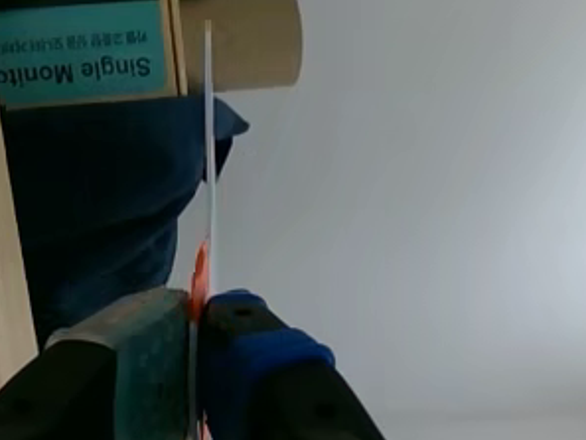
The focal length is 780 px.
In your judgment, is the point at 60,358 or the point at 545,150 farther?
the point at 545,150

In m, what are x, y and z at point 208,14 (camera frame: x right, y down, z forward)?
(-0.066, -0.157, 0.613)

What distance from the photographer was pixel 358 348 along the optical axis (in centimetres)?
204.1

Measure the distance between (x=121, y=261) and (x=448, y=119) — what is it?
2.705 ft

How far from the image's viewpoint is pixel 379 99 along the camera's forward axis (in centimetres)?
127.8

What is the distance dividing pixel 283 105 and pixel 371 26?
0.673 feet

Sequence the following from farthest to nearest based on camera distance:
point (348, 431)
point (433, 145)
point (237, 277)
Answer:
point (237, 277) > point (433, 145) > point (348, 431)

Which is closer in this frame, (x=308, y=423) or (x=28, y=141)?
(x=308, y=423)

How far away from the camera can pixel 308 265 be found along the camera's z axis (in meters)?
1.699

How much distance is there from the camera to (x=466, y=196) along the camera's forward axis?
1.499 m

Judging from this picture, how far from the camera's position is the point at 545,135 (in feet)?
4.459

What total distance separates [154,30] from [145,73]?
0.032m

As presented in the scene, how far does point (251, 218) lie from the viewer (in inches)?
60.83

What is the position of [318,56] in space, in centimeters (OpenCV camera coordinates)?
(3.7, -24.4, 119.5)

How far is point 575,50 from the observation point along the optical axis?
1.199 m

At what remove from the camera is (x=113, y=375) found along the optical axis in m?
0.095
